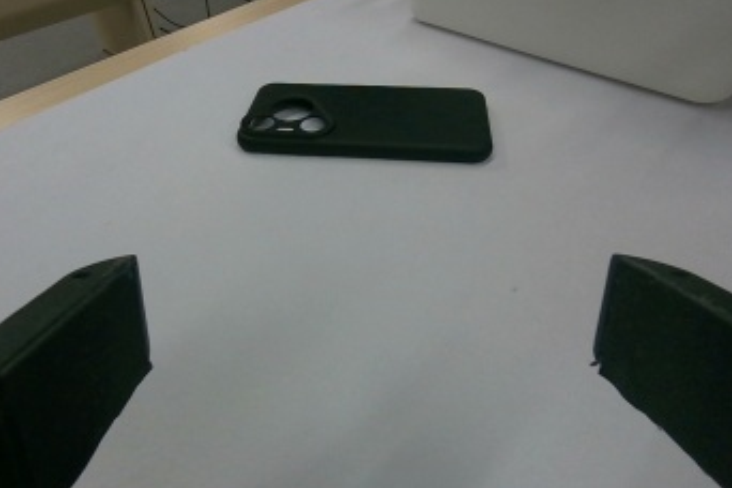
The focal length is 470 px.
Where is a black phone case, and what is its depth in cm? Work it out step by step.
Position in the image: (386, 123)
Edges: (243, 118), (489, 126)
Size in the image = √((489 − 243)² + (126 − 118)²) = 246 px
Physical size ≈ 16.5 cm
Distance from the camera = focal length × physical size / size in the image = 470 × 16.5 / 246 = 31.5 cm
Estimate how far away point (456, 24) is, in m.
0.411
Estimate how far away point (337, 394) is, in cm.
19.0
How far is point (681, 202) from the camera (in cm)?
26.0
